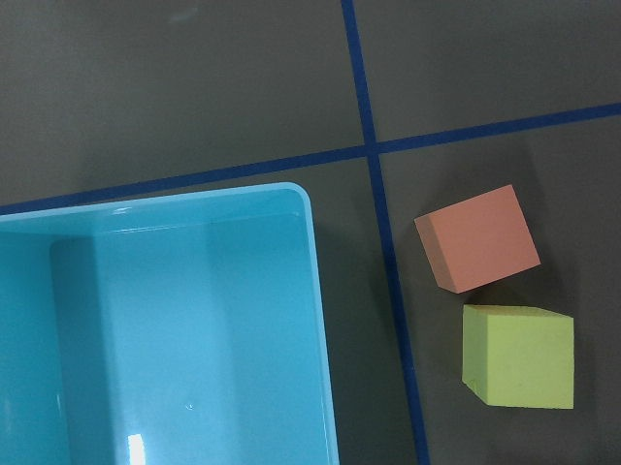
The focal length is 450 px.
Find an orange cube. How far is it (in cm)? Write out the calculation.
Pixel: (477, 241)
Edges: (428, 259), (525, 223)
Size in the image = sqrt((525 - 428)^2 + (259 - 223)^2) = 103 px
Physical size: about 7.7 cm
Distance = focal length * physical size / size in the image = 450 * 7.7 / 103 = 33.6 cm
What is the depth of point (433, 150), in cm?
38.0
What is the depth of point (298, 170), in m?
0.385
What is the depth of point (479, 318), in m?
0.339
